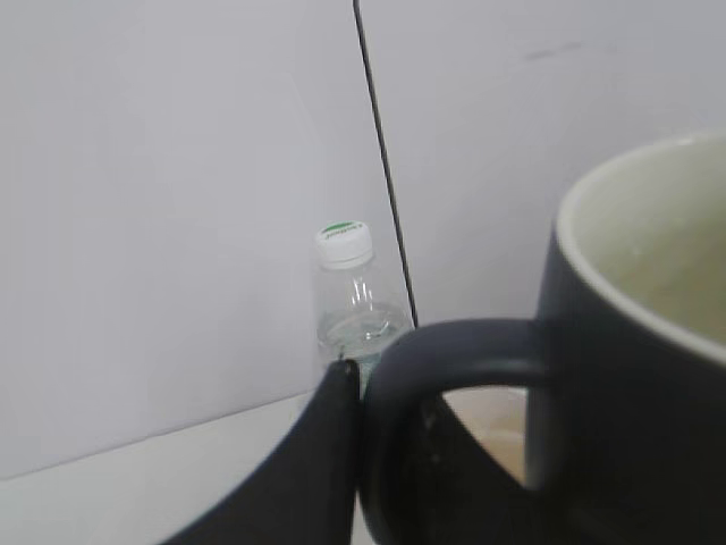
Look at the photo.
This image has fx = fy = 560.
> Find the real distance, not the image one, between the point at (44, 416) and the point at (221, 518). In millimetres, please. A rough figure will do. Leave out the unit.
438
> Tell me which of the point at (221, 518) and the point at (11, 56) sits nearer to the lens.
point at (221, 518)
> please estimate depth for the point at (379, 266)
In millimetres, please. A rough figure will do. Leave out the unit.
436
